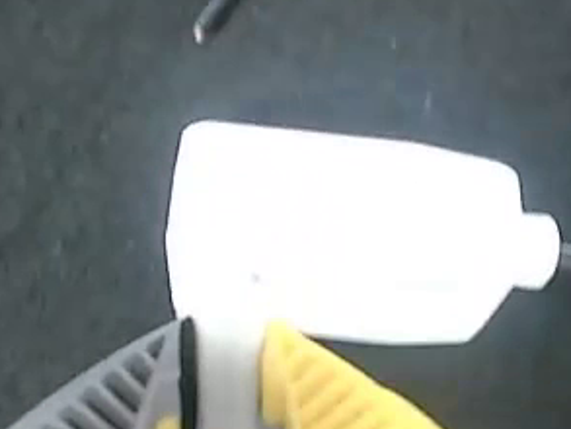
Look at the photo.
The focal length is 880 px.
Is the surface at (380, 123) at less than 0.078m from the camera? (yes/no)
No
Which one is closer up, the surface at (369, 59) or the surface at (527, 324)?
The surface at (369, 59)
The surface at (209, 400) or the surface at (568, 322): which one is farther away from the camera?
The surface at (568, 322)
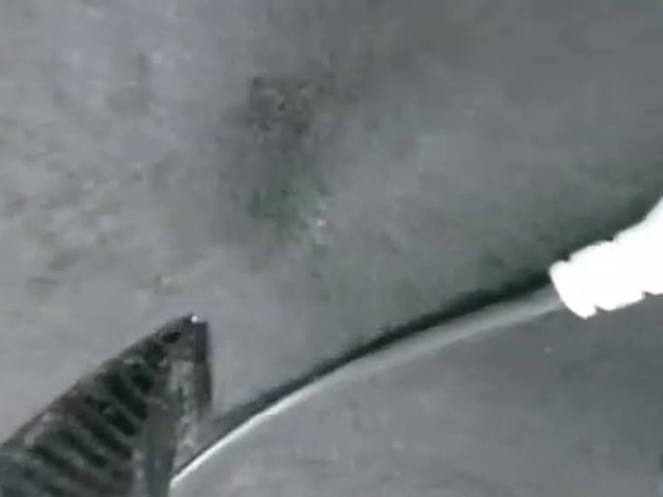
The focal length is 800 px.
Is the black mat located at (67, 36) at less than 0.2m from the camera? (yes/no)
Yes
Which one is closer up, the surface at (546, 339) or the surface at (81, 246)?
The surface at (81, 246)
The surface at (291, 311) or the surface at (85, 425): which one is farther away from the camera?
The surface at (291, 311)
